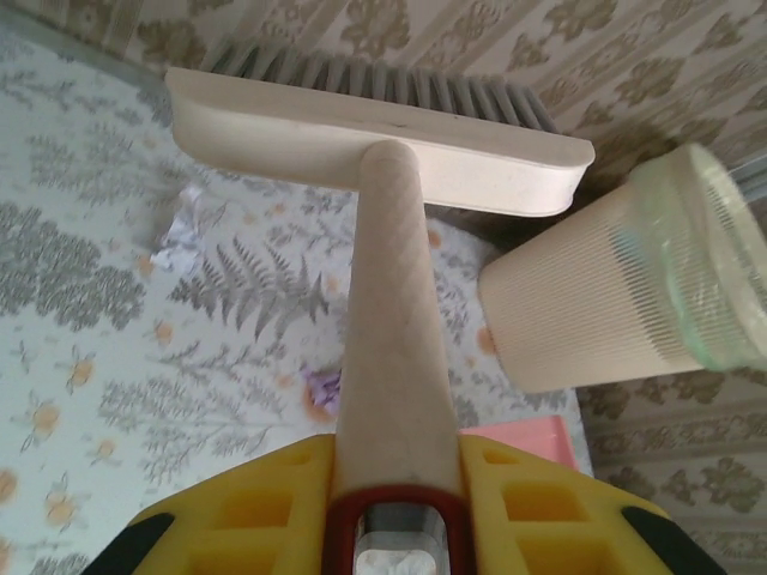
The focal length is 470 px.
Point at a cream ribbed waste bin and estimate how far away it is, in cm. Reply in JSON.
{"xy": [642, 286], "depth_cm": 49.1}
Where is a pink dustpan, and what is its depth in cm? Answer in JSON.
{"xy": [542, 436], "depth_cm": 36.3}
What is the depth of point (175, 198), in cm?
41.4
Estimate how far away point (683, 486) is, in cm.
65.3
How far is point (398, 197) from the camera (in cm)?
12.9
